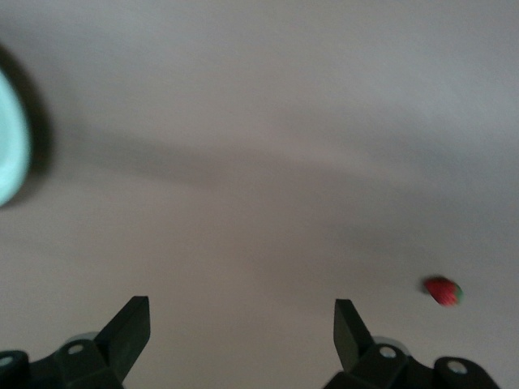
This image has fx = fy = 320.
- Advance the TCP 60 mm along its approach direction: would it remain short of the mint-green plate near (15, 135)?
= yes
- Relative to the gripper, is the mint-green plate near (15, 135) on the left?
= yes
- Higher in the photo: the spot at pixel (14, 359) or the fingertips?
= the fingertips
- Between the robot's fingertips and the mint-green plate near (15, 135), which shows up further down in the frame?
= the robot's fingertips
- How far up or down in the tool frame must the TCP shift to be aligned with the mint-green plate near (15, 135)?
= 110 mm up
